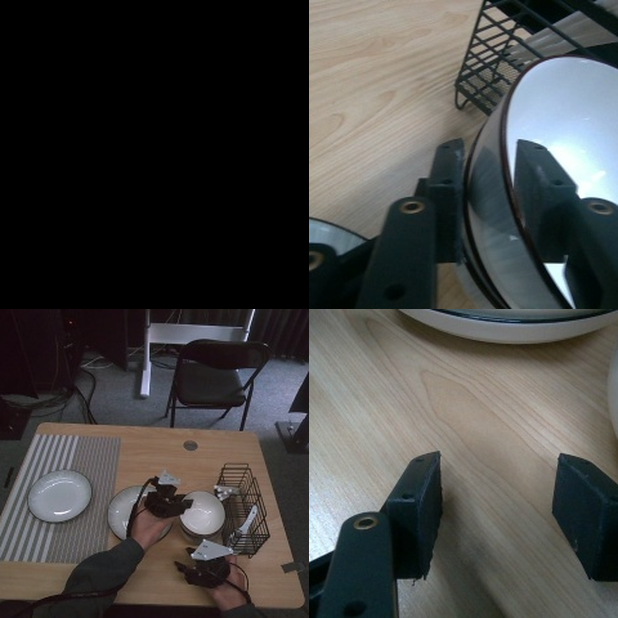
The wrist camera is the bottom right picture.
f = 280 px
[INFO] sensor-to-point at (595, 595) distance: 0.094 metres
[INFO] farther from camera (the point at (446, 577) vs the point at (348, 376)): the point at (348, 376)
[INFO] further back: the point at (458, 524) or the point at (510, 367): the point at (510, 367)
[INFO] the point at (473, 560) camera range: 0.100 metres
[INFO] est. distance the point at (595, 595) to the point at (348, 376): 0.148 metres
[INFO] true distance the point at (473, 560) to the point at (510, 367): 0.102 metres
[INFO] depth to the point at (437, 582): 0.096 metres
